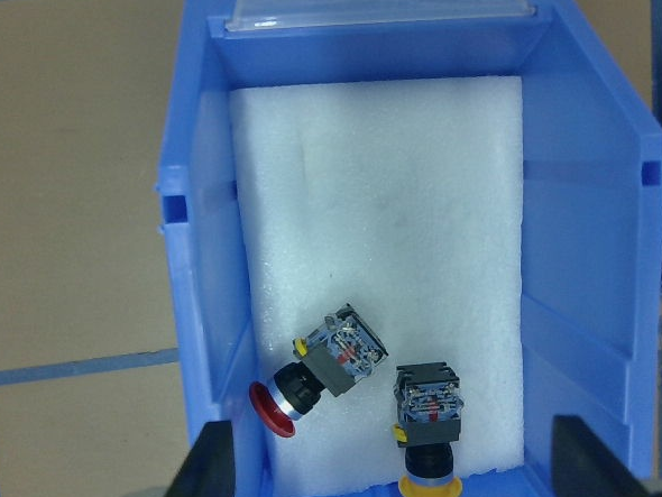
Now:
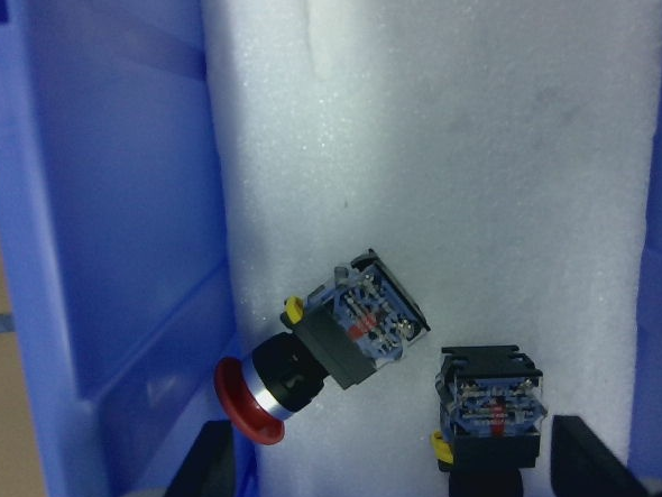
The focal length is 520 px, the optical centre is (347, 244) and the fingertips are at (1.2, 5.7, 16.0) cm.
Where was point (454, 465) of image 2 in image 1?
[408, 442]
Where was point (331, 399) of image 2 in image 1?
[324, 407]
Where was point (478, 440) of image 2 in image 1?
[422, 424]
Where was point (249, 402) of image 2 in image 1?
[275, 409]
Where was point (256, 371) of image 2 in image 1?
[278, 388]
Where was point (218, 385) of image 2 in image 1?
[253, 399]
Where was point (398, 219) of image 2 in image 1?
[365, 283]
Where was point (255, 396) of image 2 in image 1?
[278, 405]
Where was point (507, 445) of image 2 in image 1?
[440, 427]
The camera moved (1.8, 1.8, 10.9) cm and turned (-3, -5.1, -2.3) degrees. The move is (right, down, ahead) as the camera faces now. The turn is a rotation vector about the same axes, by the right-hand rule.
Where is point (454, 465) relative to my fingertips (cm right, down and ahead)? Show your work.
Match in image 1: (408, 442)
Lens distortion: small
Without the rotation = (408, 442) rotated by (3, 5.1, 2.3) degrees = (446, 417)
Shift in y = 417 - 465 = -48 px
Pixels from centre = 417 - 244 = 173 px
Depth = (focal length * move down - pixels from centre * move ahead) / shift = (520 * 1.8 - 173 * 10.9) / (-48) = (936 - 1885.7) / (-48) = -949.7 / (-48) = 19.8 cm
Right of the camera = (x - centre x) * depth / focal length = (454 - 347) * 19.8 / 520 = 4.1 cm
Down from the camera = (y - centre y) * depth / focal length = (465 - 244) * 19.8 / 520 = 8.4 cm
From the fingertips = (right, down, depth) - fingertips = (4.1, 8.4, 19.8) - (1.2, 5.7, 16.0) = (2.9, 2.7, 3.8) cm
Is that point where the fingertips would close? no
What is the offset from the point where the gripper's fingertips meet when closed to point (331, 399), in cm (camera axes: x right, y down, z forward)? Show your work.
Match in image 1: (324, 407)
Lens distortion: small
Without the rotation = (324, 407) rotated by (3, 5.1, 2.3) degrees = (364, 377)
Shift in x = 364 - 331 = 33 px
Pixels from centre = 364 - 347 = 17 px
Depth = (focal length * move right - pixels from centre * move ahead) / shift = (520 * 1.8 - 17 * 10.9) / 33 = (936 - 185.3) / 33 = 750.7 / 33 = 22.7 cm
Right of the camera = (x - centre x) * depth / focal length = (331 - 347) * 22.7 / 520 = -0.7 cm
Down from the camera = (y - centre y) * depth / focal length = (399 - 244) * 22.7 / 520 = 6.8 cm
From the fingertips = (right, down, depth) - fingertips = (-0.7, 6.8, 22.7) - (1.2, 5.7, 16.0) = (-1.9, 1.1, 6.7) cm
Is that point where the fingertips would close? no
